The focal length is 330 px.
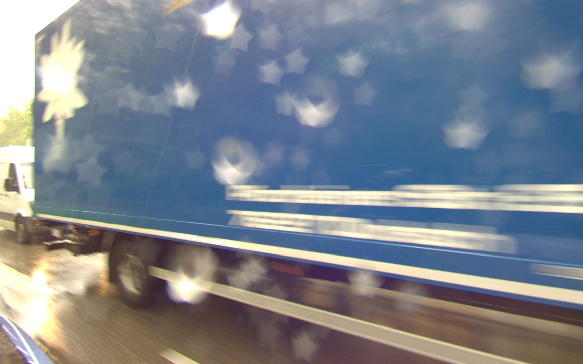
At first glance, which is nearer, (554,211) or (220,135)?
(554,211)

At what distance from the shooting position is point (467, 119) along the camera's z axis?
5.71 ft

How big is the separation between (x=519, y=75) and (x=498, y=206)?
61cm

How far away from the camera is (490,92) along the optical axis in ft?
5.48

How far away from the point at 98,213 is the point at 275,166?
2.84 metres

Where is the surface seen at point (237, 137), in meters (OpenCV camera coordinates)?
(-0.43, -0.35, 2.65)

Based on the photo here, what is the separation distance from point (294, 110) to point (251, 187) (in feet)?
2.26

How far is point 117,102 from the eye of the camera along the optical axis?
3766 millimetres

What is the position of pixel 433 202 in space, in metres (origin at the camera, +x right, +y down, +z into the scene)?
(0.76, 0.10, 1.80)

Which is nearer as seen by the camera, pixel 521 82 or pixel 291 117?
pixel 521 82

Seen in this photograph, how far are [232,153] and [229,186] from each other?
0.85ft

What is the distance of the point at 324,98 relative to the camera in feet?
7.03

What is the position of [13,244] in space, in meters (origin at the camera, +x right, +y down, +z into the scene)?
(-6.83, 1.50, 8.19)

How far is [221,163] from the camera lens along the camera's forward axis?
280 cm

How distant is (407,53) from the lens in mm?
1862

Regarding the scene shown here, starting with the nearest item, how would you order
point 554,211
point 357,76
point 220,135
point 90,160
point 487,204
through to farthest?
1. point 554,211
2. point 487,204
3. point 357,76
4. point 220,135
5. point 90,160

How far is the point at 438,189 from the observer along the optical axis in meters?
1.82

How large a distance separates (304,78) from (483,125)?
115 cm

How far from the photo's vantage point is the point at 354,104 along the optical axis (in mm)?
2013

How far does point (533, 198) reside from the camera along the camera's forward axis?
1.56m

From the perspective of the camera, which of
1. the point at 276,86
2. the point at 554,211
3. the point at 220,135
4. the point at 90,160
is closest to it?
the point at 554,211

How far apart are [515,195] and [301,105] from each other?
132 cm

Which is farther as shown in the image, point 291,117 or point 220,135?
point 220,135
